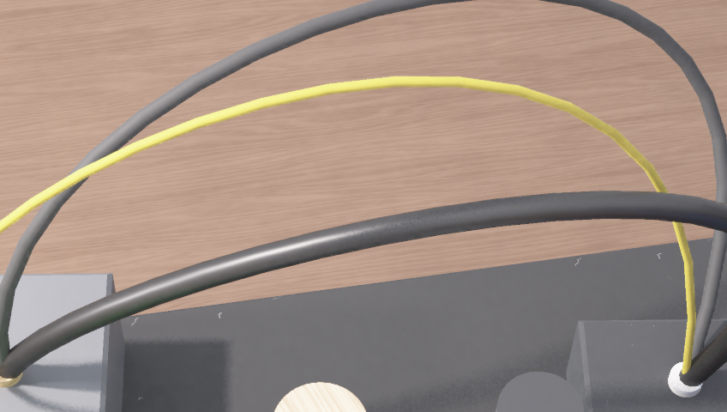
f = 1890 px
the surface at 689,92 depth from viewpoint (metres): 1.82
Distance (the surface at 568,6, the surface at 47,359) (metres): 1.17
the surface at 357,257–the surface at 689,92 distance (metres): 0.37
